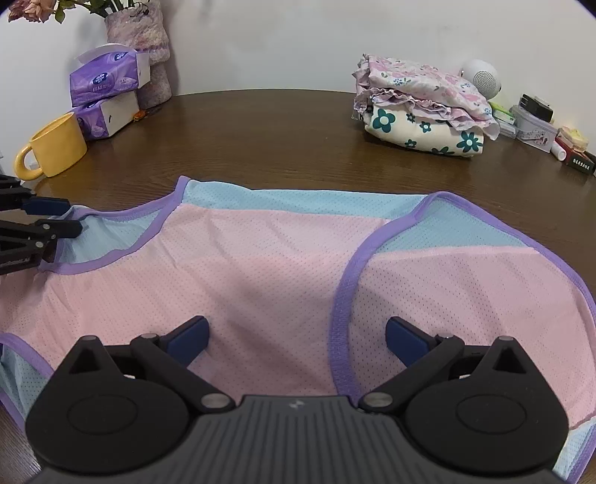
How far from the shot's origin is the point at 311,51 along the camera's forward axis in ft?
1.436

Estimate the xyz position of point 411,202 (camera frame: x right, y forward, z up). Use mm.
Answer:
(96, 222, 41)

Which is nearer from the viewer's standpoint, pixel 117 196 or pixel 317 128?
pixel 117 196

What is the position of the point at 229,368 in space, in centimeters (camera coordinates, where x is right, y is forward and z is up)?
(-3.7, 13.7, -6.3)

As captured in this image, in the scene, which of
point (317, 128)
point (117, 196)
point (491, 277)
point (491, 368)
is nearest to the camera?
point (491, 368)

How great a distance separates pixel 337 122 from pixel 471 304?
0.976ft

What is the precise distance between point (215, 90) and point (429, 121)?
465 mm

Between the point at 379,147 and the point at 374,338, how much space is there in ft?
0.789

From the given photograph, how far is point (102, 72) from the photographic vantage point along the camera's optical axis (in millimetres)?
298

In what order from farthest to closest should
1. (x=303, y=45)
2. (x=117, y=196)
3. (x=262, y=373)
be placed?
(x=303, y=45)
(x=117, y=196)
(x=262, y=373)

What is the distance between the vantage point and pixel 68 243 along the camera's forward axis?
199 mm

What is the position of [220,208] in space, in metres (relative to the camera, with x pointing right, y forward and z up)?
(-0.064, 0.219, 0.034)

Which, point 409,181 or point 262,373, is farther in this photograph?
point 409,181

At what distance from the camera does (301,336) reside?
15.1 centimetres

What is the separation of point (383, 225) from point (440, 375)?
0.148 m

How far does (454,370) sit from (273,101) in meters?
0.462

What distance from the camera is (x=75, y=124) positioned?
0.306 m

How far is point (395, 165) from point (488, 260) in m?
0.146

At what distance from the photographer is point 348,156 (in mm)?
288

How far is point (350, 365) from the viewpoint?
0.139 meters

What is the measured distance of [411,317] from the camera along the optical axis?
6.19 inches

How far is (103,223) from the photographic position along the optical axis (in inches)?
8.50

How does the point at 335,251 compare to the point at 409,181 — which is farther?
the point at 409,181
